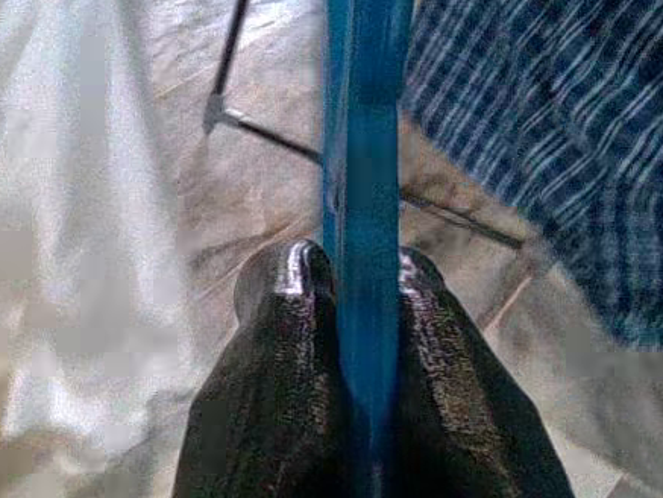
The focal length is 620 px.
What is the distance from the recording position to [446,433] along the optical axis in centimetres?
5.9

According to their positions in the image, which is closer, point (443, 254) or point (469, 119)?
point (469, 119)

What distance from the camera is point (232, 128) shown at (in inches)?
37.51

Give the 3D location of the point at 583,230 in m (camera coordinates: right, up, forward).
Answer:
(0.152, 0.011, 0.390)

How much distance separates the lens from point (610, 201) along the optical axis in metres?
0.365

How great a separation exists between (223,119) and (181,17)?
0.759 feet

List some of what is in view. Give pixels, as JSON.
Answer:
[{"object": "blue hanger", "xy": [363, 119]}]

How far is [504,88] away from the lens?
0.429 m

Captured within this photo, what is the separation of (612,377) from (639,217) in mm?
686

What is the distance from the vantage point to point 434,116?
49.9 centimetres

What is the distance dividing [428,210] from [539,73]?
0.604m

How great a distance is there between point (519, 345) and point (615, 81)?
647 mm

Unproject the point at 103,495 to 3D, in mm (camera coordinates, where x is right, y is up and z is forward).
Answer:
(-256, -278, 671)

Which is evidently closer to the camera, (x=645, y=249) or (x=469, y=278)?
(x=645, y=249)

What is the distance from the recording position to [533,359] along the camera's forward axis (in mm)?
930

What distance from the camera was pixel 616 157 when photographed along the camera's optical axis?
1.142 feet

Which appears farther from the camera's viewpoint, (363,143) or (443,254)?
(443,254)

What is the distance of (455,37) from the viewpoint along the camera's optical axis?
1.485 feet
